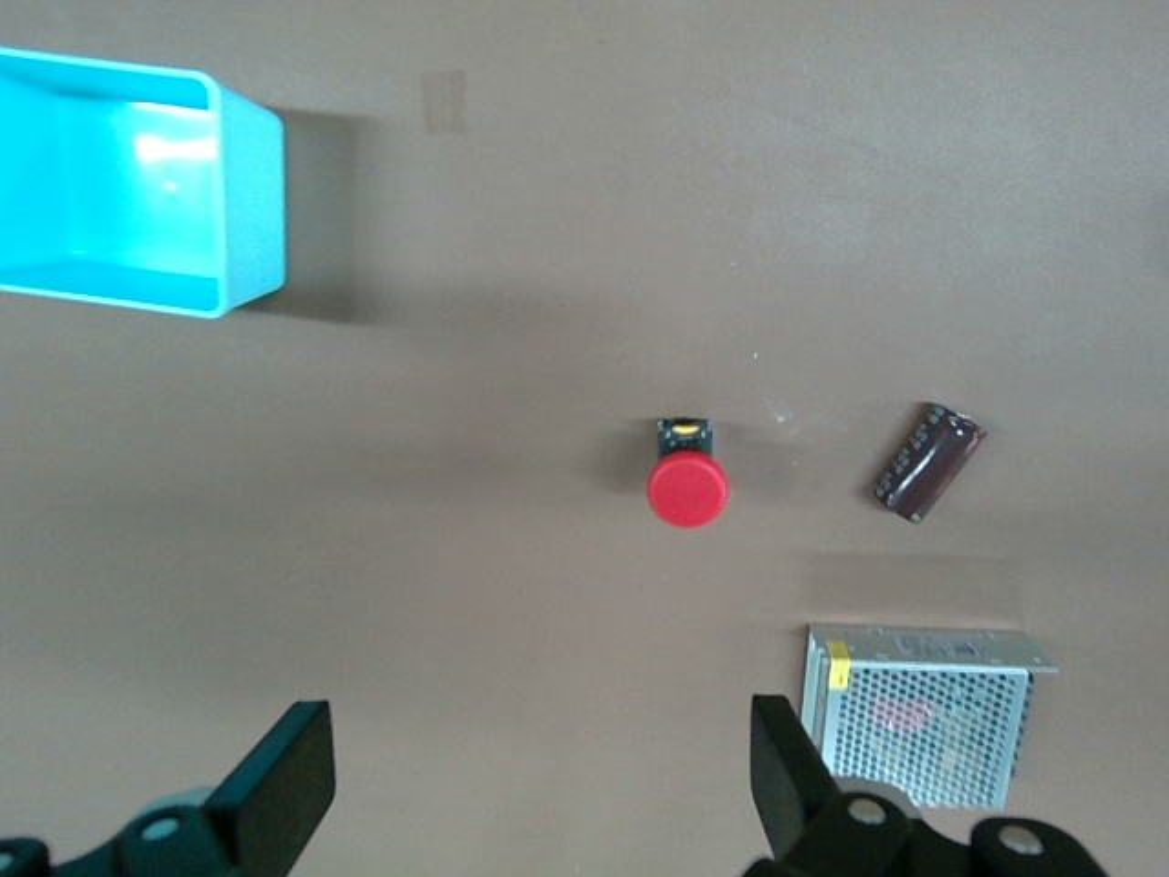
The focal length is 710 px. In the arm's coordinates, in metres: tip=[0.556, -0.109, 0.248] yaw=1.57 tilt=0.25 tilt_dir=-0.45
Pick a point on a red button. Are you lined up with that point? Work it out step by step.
Red button: at (687, 488)
Where the gripper would land: (620, 417)
Offset right in the image ~ 0.037 m
Offset up in the image ~ -0.014 m
Image right, in the arm's axes = (cos(yaw), sin(yaw)) = (cos(1.57), sin(1.57)) = (0.001, 1.000)
Image up, in the arm's axes = (-sin(yaw), cos(yaw)) = (-1.000, 0.001)
Move = offset right * image right + offset up * image up = 0.037 * (0.001, 1.000) + (-0.014) * (-1.000, 0.001) = (0.014, 0.037) m
Goal = tip + move = (0.556, -0.109) + (0.014, 0.037) = (0.570, -0.072) m
Distance to move = sqrt(0.014**2 + 0.037**2) = 0.040 m
Lined up (within 0.02 m)? 0.040 >= 0.02, so no
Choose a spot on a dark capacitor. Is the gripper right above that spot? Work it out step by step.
Dark capacitor: at (947, 437)
Where the gripper would land: (620, 417)
Offset right in the image ~ 0.173 m
Offset up in the image ~ -0.004 m
Image right, in the arm's axes = (cos(yaw), sin(yaw)) = (cos(1.57), sin(1.57)) = (0.001, 1.000)
Image up, in the arm's axes = (-sin(yaw), cos(yaw)) = (-1.000, 0.001)
Move = offset right * image right + offset up * image up = 0.173 * (0.001, 1.000) + (-0.004) * (-1.000, 0.001) = (0.004, 0.173) m
Goal = tip + move = (0.556, -0.109) + (0.004, 0.173) = (0.560, 0.064) m
Distance to move = sqrt(0.004**2 + 0.173**2) = 0.173 m
Lined up (within 0.02 m)? 0.173 >= 0.02, so no
